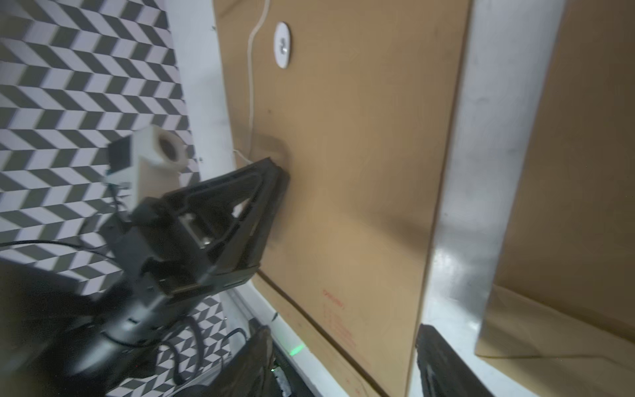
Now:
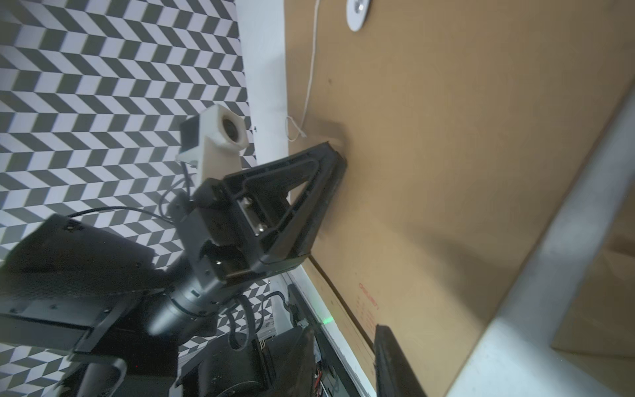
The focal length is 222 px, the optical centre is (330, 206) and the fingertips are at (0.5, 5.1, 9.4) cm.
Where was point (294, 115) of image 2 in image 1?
[240, 148]
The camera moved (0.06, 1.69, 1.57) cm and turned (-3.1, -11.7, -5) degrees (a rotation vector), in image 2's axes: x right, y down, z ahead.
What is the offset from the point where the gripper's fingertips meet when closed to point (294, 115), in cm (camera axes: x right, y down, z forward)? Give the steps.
Match in image 1: (240, 148)
Lens distortion: small, but non-square pixels can throw off triangulation
Depth by eye ~ 24.0 cm
Right of the camera ~ -3.9 cm
Down from the camera ~ -9.2 cm
From the fingertips = (right, down, depth) - fingertips = (-3.9, -9.2, 24.0) - (0.5, 5.1, 9.4) = (-4.4, -14.3, 14.6) cm
Would closing now pinch that exact spot? no
